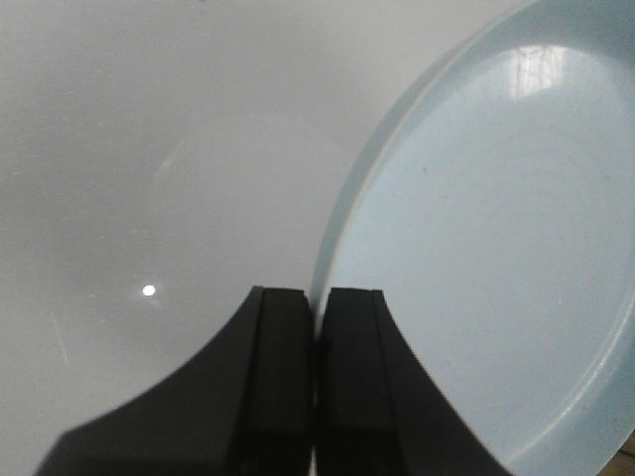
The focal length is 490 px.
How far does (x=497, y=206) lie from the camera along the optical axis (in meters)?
0.148

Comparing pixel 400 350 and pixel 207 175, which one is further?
pixel 207 175

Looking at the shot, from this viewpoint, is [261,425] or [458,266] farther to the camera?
[458,266]

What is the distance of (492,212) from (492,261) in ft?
0.056

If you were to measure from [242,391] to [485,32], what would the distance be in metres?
0.101

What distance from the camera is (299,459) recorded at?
7.4cm

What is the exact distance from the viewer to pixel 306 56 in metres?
0.247

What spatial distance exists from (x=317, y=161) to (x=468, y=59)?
134 mm

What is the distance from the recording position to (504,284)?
161 mm

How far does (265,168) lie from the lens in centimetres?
24.0

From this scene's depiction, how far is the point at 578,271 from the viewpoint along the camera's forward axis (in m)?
0.176

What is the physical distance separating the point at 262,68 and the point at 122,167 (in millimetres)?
81

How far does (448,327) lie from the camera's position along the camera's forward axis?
156mm

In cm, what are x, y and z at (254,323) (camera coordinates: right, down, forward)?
(-1.3, 2.2, 9.8)

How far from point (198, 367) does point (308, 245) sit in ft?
0.565

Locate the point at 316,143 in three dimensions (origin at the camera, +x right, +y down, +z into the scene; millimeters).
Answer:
(-1, -38, 252)

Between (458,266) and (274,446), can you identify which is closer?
(274,446)

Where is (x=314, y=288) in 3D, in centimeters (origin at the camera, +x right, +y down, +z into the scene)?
(-0.1, 1.8, 12.3)

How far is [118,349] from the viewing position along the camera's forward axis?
21.3cm

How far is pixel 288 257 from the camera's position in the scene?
0.815 feet

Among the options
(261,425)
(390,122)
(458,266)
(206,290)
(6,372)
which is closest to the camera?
(261,425)

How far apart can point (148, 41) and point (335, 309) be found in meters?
0.164

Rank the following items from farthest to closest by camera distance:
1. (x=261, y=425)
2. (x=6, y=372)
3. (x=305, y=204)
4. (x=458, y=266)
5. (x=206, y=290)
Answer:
(x=305, y=204) → (x=206, y=290) → (x=6, y=372) → (x=458, y=266) → (x=261, y=425)
